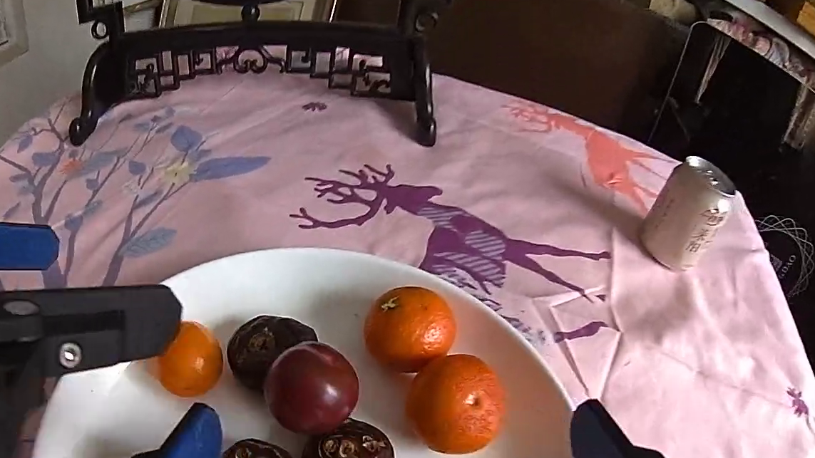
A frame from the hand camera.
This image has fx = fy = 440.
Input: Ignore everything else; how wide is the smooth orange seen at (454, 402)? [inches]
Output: 1.7 in or so.
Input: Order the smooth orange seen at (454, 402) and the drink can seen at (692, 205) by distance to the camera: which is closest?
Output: The smooth orange is nearer the lens.
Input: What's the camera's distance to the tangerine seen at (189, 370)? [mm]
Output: The camera is 180 mm from the tangerine seen at (189, 370).
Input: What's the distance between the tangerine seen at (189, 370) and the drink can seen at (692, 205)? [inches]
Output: Around 14.3 in, point to point.
